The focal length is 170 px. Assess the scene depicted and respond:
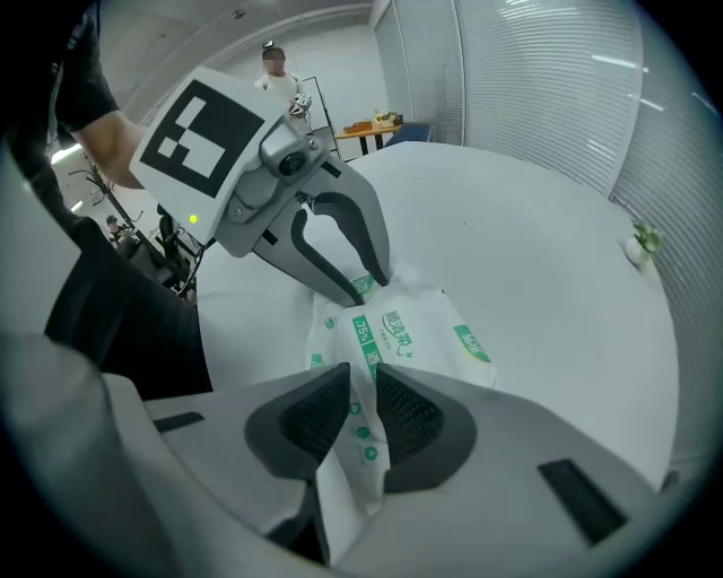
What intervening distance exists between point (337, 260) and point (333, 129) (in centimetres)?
385.6

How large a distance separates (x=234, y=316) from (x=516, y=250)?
0.421 m

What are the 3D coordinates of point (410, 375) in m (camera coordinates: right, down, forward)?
(0.027, 0.053, 0.090)

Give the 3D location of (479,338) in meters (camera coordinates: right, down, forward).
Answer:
(0.109, 0.051, 0.139)

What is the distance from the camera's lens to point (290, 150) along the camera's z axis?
81mm

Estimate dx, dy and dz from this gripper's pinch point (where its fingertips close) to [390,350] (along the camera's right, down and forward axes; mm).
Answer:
(28, 0, 22)

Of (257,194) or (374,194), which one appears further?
(374,194)

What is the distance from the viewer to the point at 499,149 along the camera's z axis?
75.1 cm

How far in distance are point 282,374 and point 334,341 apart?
0.078 meters

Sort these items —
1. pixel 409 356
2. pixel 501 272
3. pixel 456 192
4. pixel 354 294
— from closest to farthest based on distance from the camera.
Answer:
pixel 409 356
pixel 354 294
pixel 501 272
pixel 456 192

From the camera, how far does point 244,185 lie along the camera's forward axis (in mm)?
89

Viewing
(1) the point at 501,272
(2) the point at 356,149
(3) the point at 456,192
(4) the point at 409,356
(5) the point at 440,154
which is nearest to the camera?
(4) the point at 409,356

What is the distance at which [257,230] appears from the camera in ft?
0.358

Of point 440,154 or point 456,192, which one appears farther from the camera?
point 440,154

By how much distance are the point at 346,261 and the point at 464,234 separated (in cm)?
17.7

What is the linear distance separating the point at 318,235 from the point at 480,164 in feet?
1.761

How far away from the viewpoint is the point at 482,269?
0.184 meters

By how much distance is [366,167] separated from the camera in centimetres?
49.8

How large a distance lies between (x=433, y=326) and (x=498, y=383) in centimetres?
8.0

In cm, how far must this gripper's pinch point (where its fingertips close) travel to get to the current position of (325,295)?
6.3

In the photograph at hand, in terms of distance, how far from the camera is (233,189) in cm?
8.1

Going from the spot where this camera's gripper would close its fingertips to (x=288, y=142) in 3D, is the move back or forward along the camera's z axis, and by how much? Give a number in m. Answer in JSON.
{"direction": "back", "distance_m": 0.029}

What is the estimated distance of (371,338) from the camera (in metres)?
0.133

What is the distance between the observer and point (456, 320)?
0.134 m

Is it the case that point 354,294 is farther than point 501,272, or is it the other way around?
point 501,272

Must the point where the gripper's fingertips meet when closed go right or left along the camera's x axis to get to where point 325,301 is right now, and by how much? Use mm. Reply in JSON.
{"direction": "left", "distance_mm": 29}

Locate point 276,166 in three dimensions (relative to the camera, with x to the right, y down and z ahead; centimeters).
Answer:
(-5.2, -7.0, 8.4)
